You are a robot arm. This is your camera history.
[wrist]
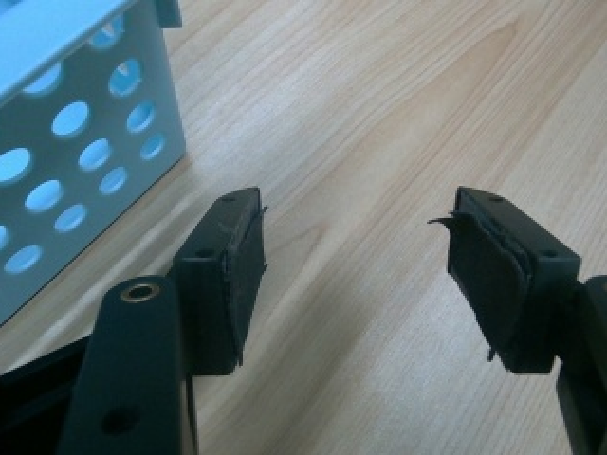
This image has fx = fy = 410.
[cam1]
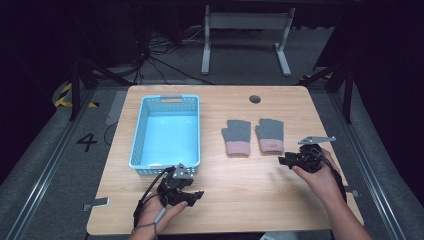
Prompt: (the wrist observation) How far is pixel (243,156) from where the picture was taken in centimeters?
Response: 15.1

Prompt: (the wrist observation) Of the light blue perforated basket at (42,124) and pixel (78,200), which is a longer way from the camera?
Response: pixel (78,200)

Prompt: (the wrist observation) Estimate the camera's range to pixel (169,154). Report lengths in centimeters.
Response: 13.8

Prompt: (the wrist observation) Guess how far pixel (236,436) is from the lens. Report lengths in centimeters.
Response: 11.9

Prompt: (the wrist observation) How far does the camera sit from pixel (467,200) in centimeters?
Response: 9.7

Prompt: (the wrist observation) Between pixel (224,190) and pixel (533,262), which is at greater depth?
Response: pixel (224,190)

